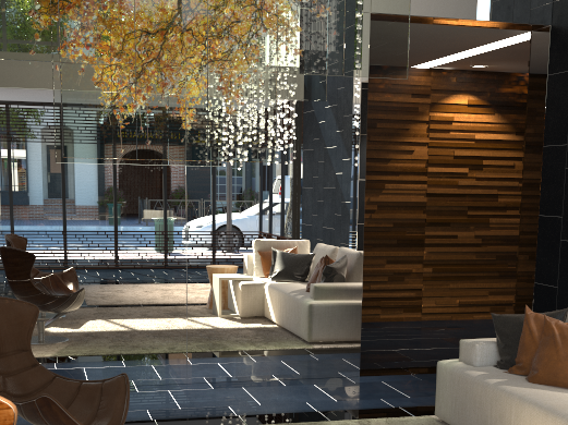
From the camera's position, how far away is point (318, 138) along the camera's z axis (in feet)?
24.0

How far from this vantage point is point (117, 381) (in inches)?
192

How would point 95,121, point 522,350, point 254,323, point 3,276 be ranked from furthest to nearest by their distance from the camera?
point 254,323 → point 3,276 → point 95,121 → point 522,350

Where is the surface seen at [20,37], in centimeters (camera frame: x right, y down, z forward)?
(-157, -102, 588)

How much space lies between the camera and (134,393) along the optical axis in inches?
266

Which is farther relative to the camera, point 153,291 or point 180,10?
point 153,291

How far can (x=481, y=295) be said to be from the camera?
10950 millimetres

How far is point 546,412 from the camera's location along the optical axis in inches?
185

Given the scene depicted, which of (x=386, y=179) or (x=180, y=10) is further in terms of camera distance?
(x=386, y=179)

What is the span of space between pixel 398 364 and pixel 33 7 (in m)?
4.13

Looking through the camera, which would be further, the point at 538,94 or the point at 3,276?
the point at 538,94

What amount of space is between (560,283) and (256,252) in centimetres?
244

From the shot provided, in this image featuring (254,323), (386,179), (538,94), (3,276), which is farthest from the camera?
(386,179)

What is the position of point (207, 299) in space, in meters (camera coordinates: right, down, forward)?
(-0.58, 0.66, 7.14)

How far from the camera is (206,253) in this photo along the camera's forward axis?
23.4 feet

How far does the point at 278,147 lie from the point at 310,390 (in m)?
1.85

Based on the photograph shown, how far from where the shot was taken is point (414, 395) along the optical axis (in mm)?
6836

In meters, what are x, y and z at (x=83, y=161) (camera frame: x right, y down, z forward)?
(-1.43, -0.34, 6.89)

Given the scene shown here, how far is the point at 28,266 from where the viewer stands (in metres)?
6.81

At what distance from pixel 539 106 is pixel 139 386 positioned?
3.96 meters

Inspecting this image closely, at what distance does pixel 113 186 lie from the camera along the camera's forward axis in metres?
6.95

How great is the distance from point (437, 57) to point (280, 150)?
3163 millimetres

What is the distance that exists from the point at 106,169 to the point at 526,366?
10.9 feet
